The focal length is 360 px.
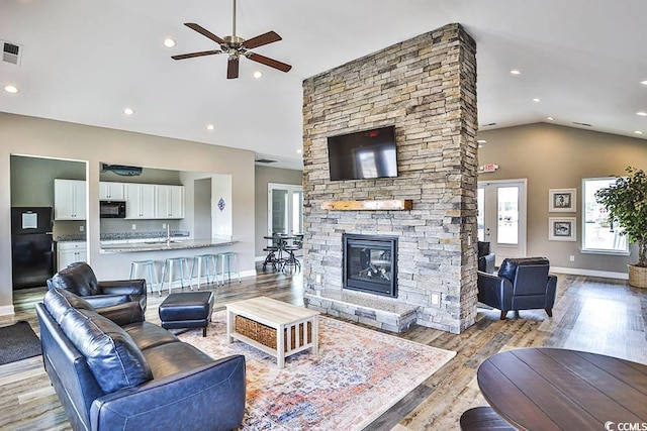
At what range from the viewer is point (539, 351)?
2.34 meters

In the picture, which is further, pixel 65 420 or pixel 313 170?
pixel 313 170

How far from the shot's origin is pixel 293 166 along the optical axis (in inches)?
423

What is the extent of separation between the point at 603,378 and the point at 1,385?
4.50 metres

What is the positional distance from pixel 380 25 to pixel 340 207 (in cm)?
232

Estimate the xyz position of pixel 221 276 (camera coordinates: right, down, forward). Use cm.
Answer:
(-211, 126, 741)

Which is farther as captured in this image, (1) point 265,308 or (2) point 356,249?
(2) point 356,249

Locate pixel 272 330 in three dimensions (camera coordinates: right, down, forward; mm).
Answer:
(-496, 1120, 3471)

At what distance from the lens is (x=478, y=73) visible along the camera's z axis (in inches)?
204

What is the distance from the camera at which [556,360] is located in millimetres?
2201

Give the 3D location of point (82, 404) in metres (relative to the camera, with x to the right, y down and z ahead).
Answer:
(-1.24, 0.97, 1.84)

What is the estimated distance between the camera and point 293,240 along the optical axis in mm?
10656

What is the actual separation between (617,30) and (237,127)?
5659 millimetres

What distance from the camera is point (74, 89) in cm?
482

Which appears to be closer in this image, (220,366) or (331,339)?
(220,366)

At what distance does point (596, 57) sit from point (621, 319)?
11.1 ft

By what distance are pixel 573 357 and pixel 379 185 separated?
10.0ft

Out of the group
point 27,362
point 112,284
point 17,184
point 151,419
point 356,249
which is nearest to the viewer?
point 151,419

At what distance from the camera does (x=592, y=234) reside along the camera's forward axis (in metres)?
7.83

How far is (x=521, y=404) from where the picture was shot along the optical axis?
176 cm

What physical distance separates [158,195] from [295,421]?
7.42 metres

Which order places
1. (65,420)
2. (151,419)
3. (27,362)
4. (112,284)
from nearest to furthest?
(151,419)
(65,420)
(27,362)
(112,284)

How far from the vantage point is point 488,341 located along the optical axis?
3.96 m
